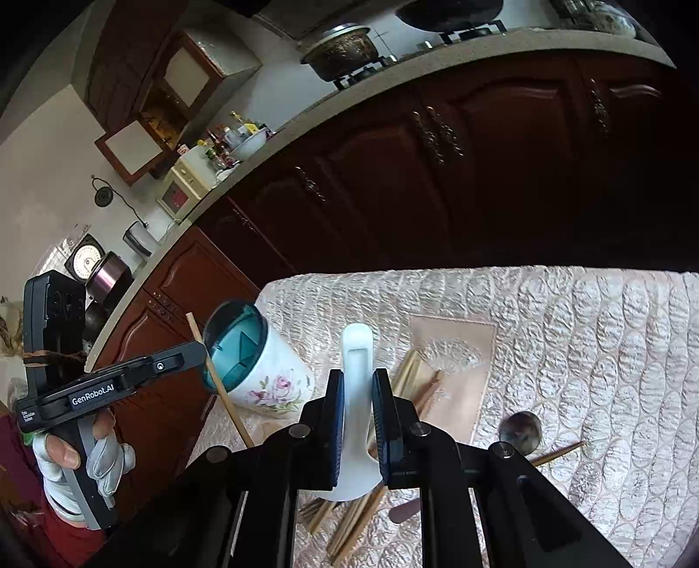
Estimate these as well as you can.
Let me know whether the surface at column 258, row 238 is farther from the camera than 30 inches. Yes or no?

Yes.

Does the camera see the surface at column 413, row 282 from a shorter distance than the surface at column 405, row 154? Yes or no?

Yes.

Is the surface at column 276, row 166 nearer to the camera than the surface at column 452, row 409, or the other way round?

The surface at column 452, row 409.

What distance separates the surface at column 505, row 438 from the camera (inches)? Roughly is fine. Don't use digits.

Seven inches.

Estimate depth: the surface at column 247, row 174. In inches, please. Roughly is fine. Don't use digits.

Thirty-one inches.

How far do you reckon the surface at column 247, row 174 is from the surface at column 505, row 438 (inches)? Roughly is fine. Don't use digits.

Thirty-eight inches.

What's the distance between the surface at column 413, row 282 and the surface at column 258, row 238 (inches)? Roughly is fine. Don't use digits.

Thirty-eight inches.

